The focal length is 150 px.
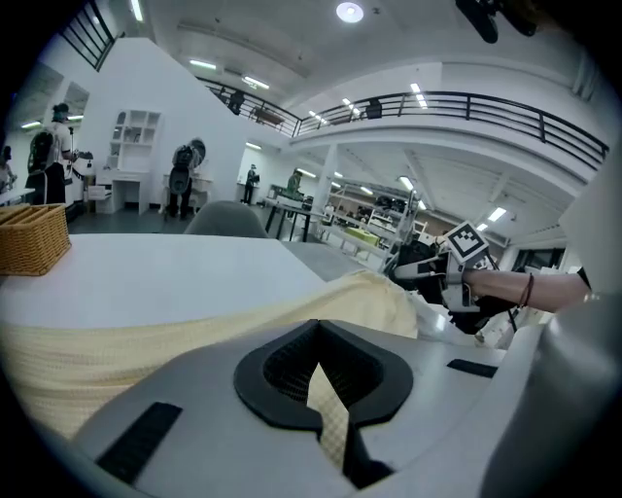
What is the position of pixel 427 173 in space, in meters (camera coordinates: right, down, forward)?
(2.940, -1.960, 3.102)

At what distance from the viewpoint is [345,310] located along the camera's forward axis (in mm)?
262

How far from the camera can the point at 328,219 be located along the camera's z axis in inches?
164.41

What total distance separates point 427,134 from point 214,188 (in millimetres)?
4194

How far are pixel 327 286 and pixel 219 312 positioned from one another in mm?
217

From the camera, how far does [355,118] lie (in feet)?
9.723

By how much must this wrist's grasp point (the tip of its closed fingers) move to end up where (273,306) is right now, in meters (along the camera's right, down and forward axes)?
(-0.076, 0.042, 0.112)

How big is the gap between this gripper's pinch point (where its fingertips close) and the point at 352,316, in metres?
0.173

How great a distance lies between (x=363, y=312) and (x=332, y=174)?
3.631 m

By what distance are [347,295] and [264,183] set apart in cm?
635.4

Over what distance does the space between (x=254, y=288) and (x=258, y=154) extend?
6378 millimetres

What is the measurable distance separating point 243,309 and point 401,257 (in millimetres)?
2411

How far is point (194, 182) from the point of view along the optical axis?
2.213 m

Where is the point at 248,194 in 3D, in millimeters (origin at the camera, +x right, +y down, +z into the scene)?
(-2594, -2056, 5169)

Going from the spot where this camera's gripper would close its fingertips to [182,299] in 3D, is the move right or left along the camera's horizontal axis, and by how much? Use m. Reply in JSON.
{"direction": "left", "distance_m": 0.202}

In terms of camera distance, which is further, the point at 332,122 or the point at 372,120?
the point at 332,122

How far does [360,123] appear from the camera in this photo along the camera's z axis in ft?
8.017

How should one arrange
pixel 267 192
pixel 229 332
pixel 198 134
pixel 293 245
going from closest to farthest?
pixel 229 332 < pixel 293 245 < pixel 198 134 < pixel 267 192

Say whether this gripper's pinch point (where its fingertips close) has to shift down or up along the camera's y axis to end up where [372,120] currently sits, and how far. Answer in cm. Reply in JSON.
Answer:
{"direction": "up", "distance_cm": 254.4}

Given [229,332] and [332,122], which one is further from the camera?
[332,122]

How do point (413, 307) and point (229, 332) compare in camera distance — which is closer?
point (229, 332)

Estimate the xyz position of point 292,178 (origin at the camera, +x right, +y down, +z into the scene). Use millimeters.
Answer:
(-738, -2138, 4267)

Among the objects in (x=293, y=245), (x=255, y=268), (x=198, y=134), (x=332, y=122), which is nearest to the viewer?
(x=255, y=268)

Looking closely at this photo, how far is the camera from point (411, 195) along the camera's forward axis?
2.002 meters

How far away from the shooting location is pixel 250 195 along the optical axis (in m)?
5.183

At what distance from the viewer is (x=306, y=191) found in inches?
249.11

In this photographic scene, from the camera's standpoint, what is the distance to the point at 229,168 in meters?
2.819
